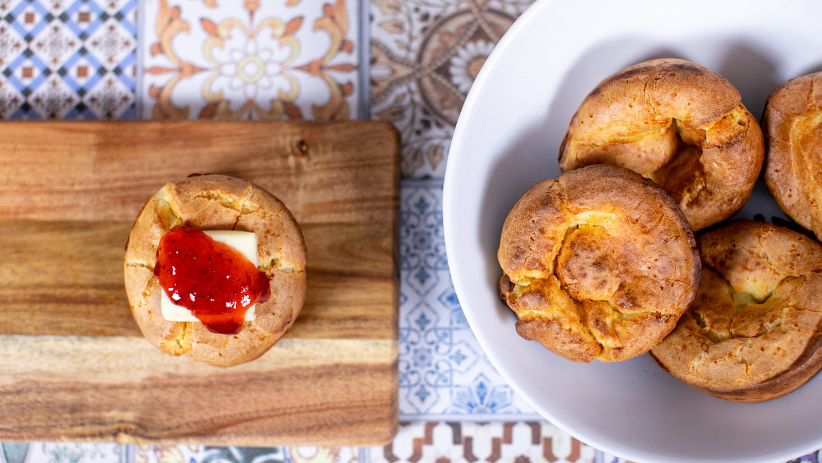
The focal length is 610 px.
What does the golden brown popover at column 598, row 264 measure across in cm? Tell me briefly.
It's about 7.4 centimeters across.
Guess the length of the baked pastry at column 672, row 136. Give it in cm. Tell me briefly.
I make the baked pastry at column 672, row 136 about 7.1 centimeters.
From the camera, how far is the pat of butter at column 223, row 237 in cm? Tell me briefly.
It's 24.9 centimeters away.
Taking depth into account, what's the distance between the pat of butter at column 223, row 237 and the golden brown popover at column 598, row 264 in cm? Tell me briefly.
Straight line: 14.8 centimeters.
